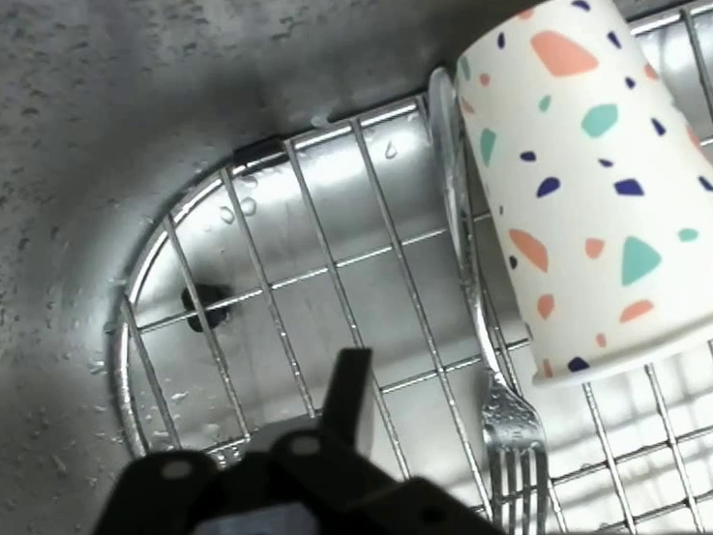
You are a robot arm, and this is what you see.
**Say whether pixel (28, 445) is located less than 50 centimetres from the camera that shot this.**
yes

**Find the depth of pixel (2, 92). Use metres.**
Pixel (2, 92) appears at a camera distance of 0.191 metres.

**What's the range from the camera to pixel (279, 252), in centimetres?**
Looking through the camera, pixel (279, 252) is about 29.6 centimetres away.

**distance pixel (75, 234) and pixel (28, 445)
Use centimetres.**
distance from pixel (75, 234) to pixel (28, 445) is roughly 7.6 centimetres

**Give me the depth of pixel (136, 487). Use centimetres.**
Pixel (136, 487) has a depth from the camera of 10.5 centimetres.

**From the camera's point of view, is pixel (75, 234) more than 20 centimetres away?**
yes

